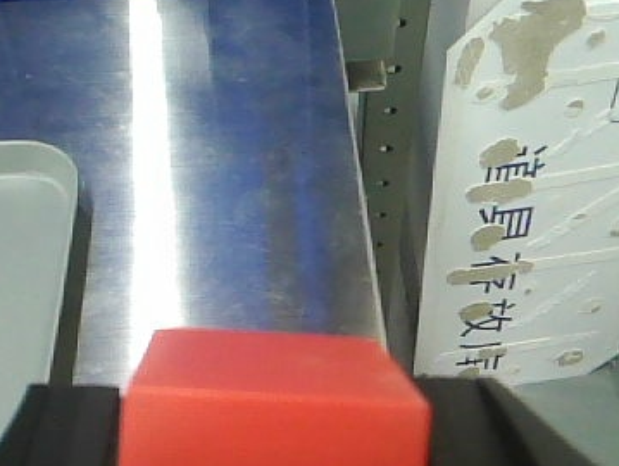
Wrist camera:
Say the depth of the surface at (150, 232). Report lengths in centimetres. 40.0 cm
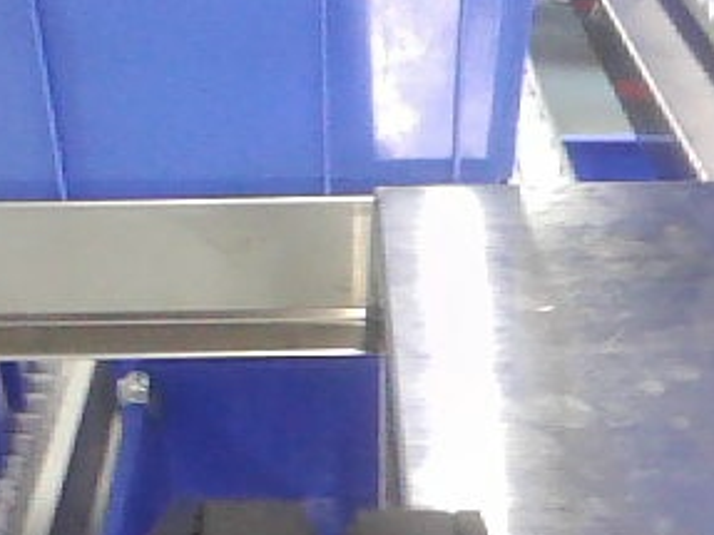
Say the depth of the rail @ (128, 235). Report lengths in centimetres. 59.5 cm
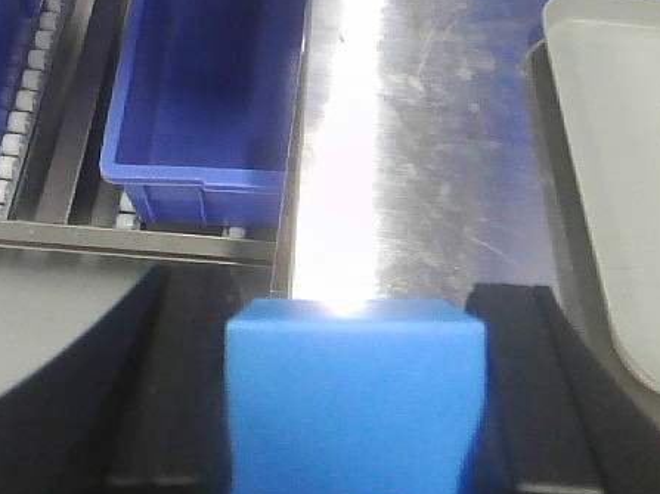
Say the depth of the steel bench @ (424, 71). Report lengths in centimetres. 37.6 cm
